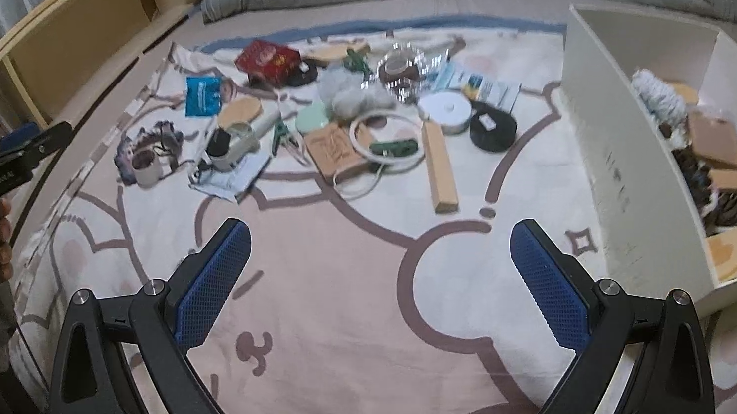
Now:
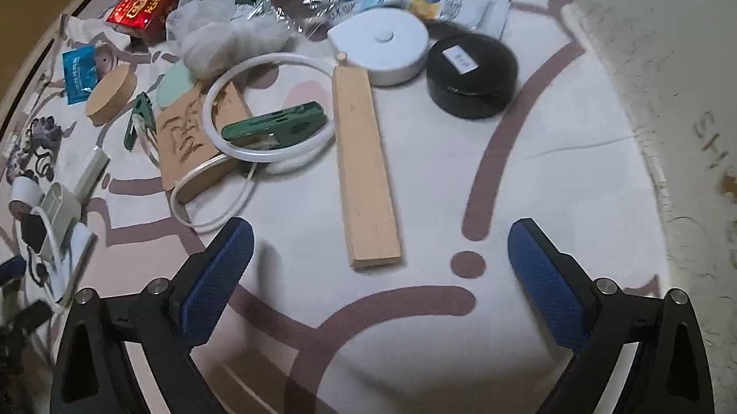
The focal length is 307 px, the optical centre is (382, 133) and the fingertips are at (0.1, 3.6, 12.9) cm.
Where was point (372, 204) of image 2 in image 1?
[446, 182]
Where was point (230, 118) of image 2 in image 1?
[367, 141]
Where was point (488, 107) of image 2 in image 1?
[500, 146]
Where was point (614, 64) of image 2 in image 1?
[577, 124]
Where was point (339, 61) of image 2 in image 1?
[424, 119]
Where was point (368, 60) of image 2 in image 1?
[440, 119]
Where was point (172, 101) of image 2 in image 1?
[312, 128]
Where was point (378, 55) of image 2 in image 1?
[446, 117]
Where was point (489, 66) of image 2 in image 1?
[502, 126]
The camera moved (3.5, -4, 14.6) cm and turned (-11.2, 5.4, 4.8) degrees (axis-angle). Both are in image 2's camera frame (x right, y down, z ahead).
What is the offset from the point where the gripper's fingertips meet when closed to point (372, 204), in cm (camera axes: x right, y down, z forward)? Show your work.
In image 1: (446, 182)
Lens distortion: small
With the camera's turn undone = (446, 182) rotated by (11.2, -5.4, -4.8) degrees = (417, 117)
Parallax in y = 117 - 204 = -87 px
Pixels from centre = 117 - 133 = -16 px
Depth = (focal length × move down - pixels from centre × move ahead) / parallax = (307 × (-4) - (-16) × 14.6) / (-87) = (-1228 - (-233.6)) / (-87) = -994.4 / (-87) = 11.4 cm
Right of the camera = (x - centre x) × depth / focal length = (372 - 382) × 11.4 / 307 = -0.4 cm
Down from the camera = (y - centre y) × depth / focal length = (204 - 133) × 11.4 / 307 = 2.6 cm
Offset = (right, down, depth) - fingertips = (-0.4, 2.6, 11.4) - (0.1, 3.6, 12.9) = (-0.5, -1.0, -1.5) cm
Between the fingers? maybe
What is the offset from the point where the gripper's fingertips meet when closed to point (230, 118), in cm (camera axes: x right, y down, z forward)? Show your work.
In image 1: (367, 141)
Lens distortion: too large to triangulate
Depth ≈ 14.7 cm
Right of the camera ≈ -7.9 cm
Down from the camera ≈ -0.8 cm
Offset = (right, down, depth) - fingertips = (-7.9, -0.8, 14.7) - (0.1, 3.6, 12.9) = (-8.0, -4.4, 1.8) cm
Between the fingers? no
